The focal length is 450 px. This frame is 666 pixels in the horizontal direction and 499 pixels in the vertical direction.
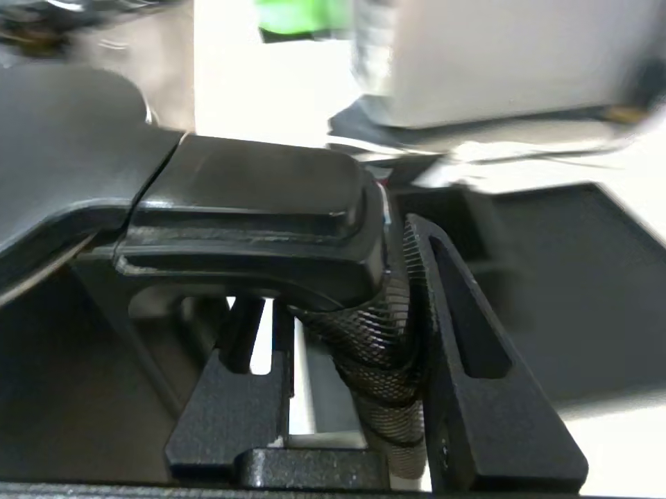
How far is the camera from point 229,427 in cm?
6.9

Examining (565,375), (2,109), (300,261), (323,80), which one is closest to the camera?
(300,261)

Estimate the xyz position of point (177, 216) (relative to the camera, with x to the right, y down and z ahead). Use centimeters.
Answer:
(-2.5, -0.5, 7.2)

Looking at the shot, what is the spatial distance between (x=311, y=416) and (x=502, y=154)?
0.360m

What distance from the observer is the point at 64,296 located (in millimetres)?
76

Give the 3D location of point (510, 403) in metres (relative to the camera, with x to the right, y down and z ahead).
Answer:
(0.028, 0.025, 0.073)

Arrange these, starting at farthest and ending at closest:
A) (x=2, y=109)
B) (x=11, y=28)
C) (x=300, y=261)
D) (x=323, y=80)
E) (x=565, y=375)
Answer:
1. (x=11, y=28)
2. (x=323, y=80)
3. (x=565, y=375)
4. (x=2, y=109)
5. (x=300, y=261)

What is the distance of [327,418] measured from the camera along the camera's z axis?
291 millimetres

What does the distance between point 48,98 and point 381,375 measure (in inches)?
3.70

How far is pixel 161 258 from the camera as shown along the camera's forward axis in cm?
7.2

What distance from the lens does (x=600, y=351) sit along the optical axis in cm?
33.9

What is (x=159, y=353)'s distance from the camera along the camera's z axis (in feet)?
0.313

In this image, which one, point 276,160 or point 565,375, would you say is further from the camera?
point 565,375

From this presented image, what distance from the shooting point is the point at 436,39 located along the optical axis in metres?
0.477

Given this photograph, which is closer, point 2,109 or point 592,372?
point 2,109

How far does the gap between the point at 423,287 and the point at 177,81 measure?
5.053ft

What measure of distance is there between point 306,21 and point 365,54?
0.411m

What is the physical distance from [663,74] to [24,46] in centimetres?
131.1

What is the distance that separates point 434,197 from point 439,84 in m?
0.209

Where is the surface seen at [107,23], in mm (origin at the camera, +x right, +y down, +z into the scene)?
(-614, -614, 1215)

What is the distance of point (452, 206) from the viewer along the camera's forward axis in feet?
1.213

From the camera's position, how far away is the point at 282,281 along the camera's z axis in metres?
0.075

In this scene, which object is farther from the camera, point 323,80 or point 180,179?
point 323,80
